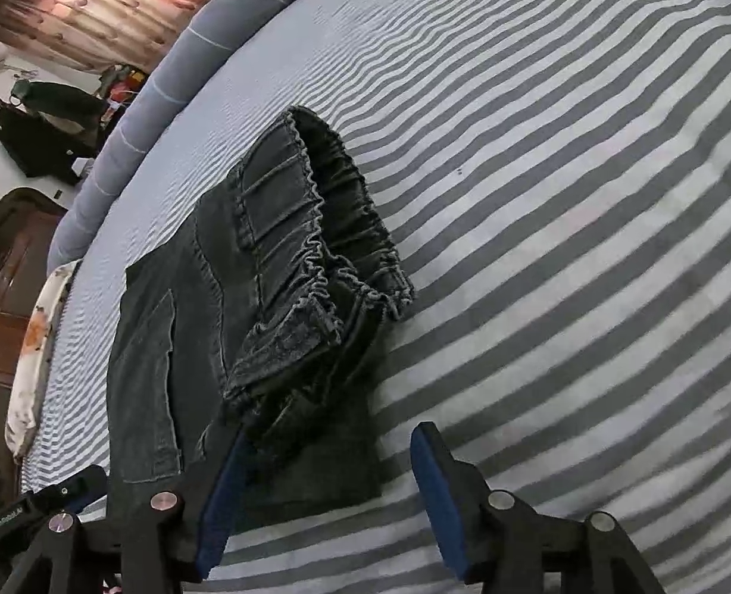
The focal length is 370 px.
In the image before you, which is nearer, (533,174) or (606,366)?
(606,366)

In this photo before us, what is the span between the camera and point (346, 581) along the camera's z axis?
4.33 inches

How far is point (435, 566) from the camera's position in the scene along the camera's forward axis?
96 millimetres

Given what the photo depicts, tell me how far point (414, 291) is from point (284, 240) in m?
0.054

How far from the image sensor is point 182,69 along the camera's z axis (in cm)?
75.2

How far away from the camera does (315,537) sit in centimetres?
12.7

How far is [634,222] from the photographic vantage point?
9.9 centimetres

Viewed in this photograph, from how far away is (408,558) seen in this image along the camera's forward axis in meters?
0.102

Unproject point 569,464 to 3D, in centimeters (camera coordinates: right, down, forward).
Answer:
(6.0, 4.6, 8.6)

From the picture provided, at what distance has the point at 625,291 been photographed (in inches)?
3.73

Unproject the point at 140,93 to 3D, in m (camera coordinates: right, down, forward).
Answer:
(-0.641, -0.635, 0.822)

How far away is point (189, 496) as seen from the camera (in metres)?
0.070

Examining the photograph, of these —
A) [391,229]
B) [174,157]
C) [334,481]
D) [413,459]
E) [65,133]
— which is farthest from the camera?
[65,133]

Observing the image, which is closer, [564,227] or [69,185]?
[564,227]

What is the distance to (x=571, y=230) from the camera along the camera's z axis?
0.113m

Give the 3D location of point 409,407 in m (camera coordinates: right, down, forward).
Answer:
(0.016, 0.038, 0.124)

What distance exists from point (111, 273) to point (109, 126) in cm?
241.3

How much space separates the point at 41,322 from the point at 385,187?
3.848 ft

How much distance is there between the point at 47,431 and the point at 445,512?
0.852 metres

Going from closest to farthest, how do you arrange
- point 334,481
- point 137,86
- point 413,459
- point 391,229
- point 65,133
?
point 413,459 < point 334,481 < point 391,229 < point 65,133 < point 137,86

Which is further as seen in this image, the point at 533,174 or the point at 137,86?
the point at 137,86

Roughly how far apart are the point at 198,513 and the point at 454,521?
0.190 feet
